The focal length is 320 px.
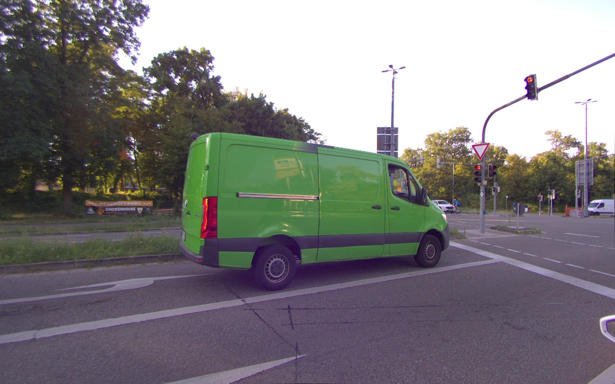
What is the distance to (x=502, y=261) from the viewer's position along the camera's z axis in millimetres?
7278

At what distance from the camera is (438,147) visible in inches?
3009

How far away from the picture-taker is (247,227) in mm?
4672

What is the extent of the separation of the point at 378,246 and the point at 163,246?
4745 millimetres

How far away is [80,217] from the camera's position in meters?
19.0

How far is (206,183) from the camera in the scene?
4.43m

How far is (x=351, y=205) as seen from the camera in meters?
5.72

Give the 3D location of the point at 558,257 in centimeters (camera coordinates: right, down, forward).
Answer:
(623, 152, 790)

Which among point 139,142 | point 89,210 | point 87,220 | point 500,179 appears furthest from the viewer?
point 500,179

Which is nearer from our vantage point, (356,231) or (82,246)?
(356,231)

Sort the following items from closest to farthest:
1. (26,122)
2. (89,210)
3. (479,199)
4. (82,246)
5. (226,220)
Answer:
(226,220), (82,246), (26,122), (89,210), (479,199)

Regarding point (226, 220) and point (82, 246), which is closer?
point (226, 220)

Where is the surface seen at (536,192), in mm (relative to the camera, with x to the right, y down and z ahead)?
(37837, -269, 52615)

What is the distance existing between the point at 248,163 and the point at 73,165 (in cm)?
1987

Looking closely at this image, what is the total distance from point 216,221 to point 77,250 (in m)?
4.03

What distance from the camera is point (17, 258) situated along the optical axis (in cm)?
574

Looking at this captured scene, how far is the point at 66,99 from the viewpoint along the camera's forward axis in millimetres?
17114

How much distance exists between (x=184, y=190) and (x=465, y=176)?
77.0 m

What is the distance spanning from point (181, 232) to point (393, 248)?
3993 mm

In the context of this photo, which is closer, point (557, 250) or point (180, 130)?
point (557, 250)

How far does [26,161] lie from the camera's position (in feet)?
68.6

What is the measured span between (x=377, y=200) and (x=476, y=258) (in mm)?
3469

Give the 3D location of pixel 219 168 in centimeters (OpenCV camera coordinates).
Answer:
(-131, -35, 455)
